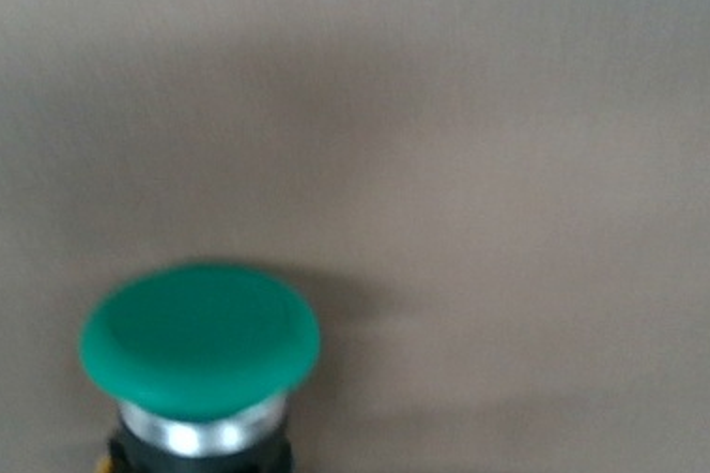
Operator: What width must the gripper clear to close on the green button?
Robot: Around 3.8 cm across.
